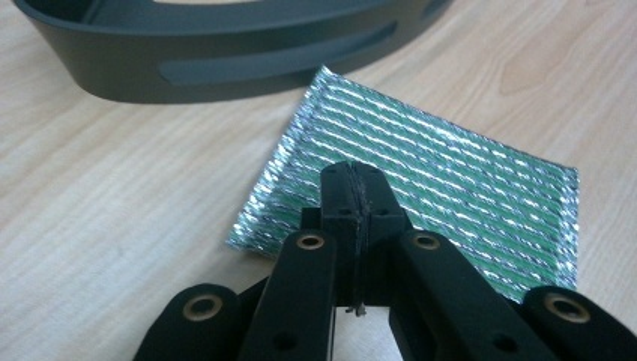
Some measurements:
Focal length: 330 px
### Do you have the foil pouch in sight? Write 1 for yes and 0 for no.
1

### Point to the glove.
I can't find the glove in this picture.

